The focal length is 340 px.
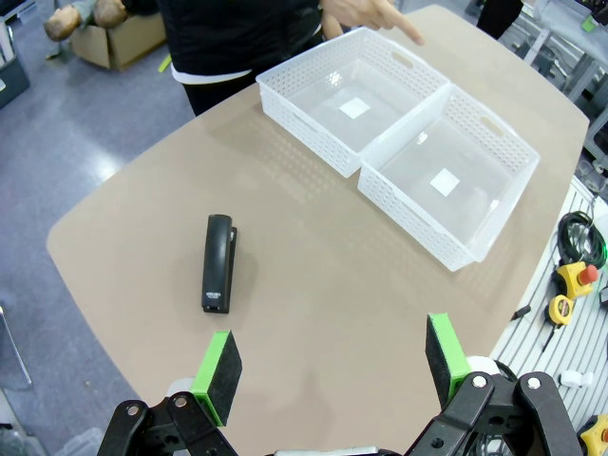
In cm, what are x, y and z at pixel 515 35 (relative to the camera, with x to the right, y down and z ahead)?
(191.7, -180.2, 235.7)

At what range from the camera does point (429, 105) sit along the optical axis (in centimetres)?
53.6

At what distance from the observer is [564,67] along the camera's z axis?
2.232 m

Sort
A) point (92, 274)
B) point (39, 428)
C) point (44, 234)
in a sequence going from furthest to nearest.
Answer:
point (44, 234) → point (39, 428) → point (92, 274)

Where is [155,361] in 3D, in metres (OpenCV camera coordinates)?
(-0.187, 0.160, 0.383)

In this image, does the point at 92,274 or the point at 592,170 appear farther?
the point at 592,170

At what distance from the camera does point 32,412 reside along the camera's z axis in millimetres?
1008

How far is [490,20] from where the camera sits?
164.1 cm

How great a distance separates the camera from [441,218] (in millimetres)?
512

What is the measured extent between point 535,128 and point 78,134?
83.39 inches

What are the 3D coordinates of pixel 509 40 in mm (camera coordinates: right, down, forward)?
(1770, -1669, 2278)

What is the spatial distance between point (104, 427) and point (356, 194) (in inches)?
51.71

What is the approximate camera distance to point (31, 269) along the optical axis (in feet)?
4.221

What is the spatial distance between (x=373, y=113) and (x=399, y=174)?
0.452 ft

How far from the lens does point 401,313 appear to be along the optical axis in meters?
0.443

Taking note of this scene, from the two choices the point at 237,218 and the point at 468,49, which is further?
the point at 468,49

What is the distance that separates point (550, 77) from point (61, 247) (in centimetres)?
318.4

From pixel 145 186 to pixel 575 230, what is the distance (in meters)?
0.956

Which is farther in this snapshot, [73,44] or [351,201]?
[73,44]

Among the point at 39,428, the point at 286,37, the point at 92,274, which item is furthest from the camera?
the point at 39,428

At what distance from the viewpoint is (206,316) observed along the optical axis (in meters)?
0.416

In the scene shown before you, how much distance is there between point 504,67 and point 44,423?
2.099 meters

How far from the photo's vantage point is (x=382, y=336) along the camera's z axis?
427 millimetres
